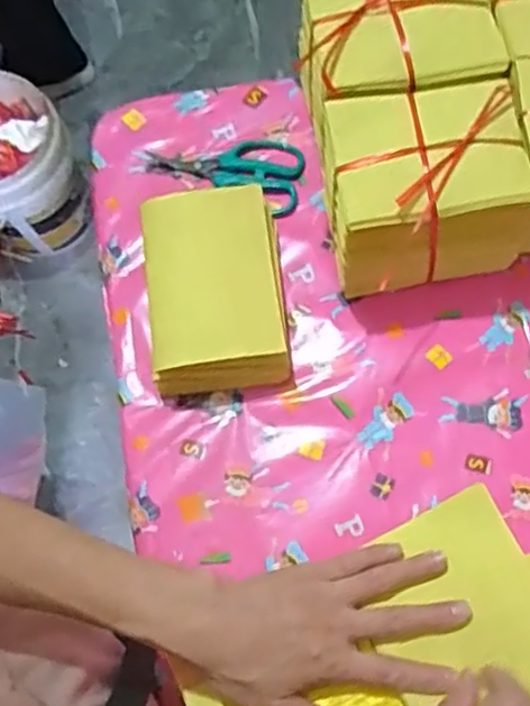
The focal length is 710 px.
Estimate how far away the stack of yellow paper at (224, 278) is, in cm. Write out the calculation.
Edge pixels: (204, 188), (224, 391)
Physical size ~ 18.5 cm
Apparent size = sqrt((224 - 204)**2 + (391 - 188)**2) = 204 px
Depth = focal length * physical size / apparent size = 710 * 18.5 / 204 = 64.4 cm
